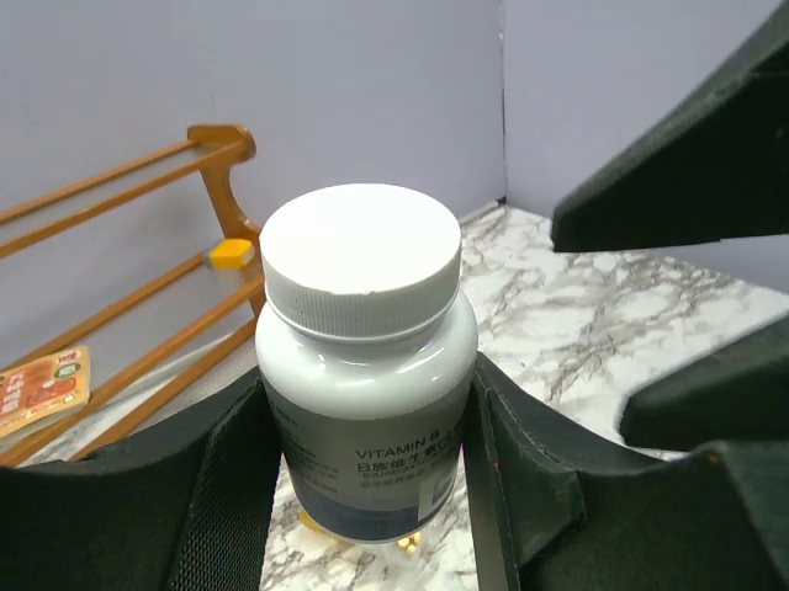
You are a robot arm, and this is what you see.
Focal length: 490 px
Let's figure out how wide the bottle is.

The width of the bottle is 4.5 centimeters.

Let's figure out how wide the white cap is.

The width of the white cap is 3.5 centimeters.

